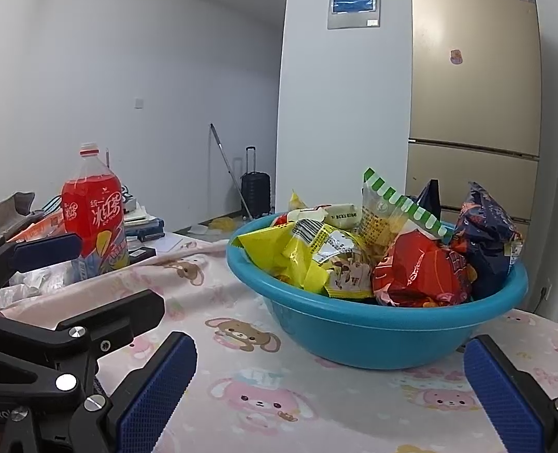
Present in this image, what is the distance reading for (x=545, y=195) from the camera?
1.231 meters

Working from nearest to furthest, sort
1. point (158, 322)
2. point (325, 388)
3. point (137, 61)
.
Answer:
point (158, 322)
point (325, 388)
point (137, 61)

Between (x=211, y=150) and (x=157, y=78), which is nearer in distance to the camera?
(x=157, y=78)

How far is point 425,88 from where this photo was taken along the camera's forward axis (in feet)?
3.410

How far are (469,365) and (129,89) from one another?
9.202 ft

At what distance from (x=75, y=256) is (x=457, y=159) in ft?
3.926

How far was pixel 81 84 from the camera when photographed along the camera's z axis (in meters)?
1.883

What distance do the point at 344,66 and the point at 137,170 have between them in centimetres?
185.3

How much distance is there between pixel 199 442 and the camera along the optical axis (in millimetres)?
197

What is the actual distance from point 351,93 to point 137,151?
5.896 feet

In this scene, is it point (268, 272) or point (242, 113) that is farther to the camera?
point (242, 113)

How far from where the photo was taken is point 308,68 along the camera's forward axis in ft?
5.917

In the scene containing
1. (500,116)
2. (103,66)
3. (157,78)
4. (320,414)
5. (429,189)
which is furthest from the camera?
(157,78)

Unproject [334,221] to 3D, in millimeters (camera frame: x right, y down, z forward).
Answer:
(59, -6, 333)

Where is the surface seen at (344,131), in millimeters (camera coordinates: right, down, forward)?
(369, -562, 1783)

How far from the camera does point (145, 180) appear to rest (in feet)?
8.573

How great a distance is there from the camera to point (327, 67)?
5.692ft

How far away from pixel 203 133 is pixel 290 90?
143.0 cm

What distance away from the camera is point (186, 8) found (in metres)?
2.420

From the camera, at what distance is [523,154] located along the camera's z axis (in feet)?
2.903

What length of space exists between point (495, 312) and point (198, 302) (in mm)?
332

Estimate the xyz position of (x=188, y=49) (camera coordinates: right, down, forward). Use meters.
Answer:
(-0.912, -1.673, 2.620)

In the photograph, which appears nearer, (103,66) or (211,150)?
(103,66)
